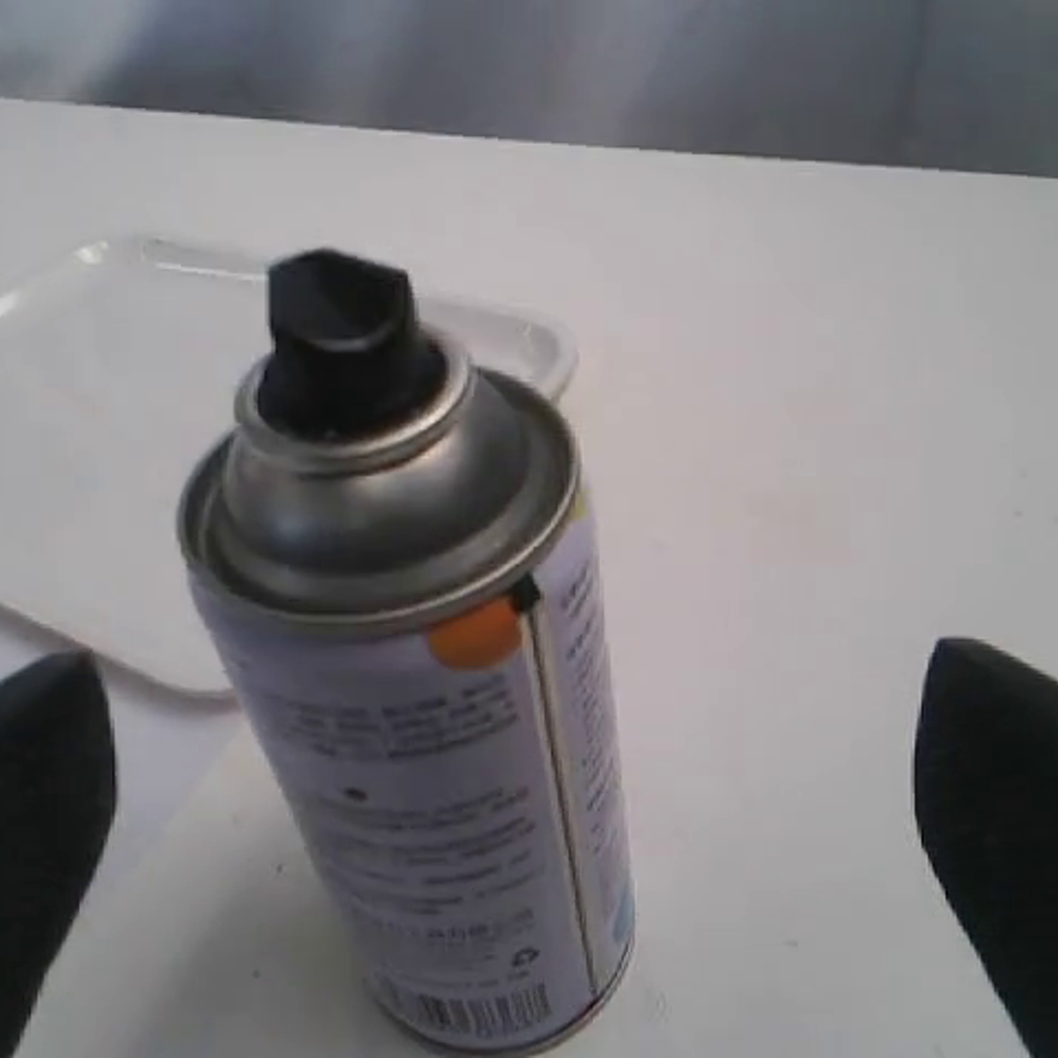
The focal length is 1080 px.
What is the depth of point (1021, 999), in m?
0.092
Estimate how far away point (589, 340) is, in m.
0.422
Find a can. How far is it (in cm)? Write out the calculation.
Position in the image: (435, 752)
Opposite edges: (240, 696), (603, 605)
Apparent size = sqrt((603 - 240)^2 + (696 - 605)^2) = 374 px
Real size: about 5.4 cm
Depth = focal length * real size / apparent size = 1080 * 5.4 / 374 = 15.6 cm
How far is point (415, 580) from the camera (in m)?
0.135
